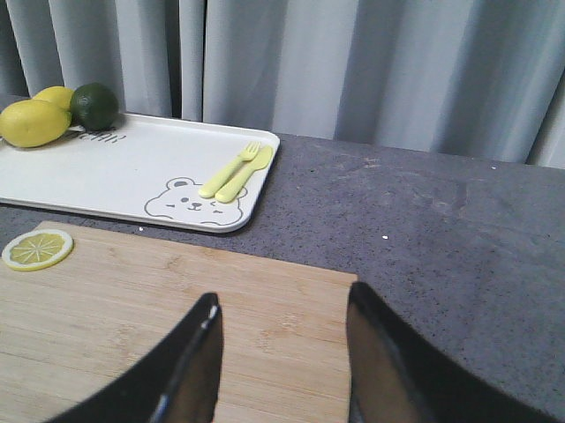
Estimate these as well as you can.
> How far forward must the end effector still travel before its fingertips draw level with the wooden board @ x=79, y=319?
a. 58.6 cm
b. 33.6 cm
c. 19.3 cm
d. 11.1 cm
c
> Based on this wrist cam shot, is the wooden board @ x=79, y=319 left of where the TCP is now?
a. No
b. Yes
b
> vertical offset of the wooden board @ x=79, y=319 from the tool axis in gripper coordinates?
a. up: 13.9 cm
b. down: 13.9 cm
b
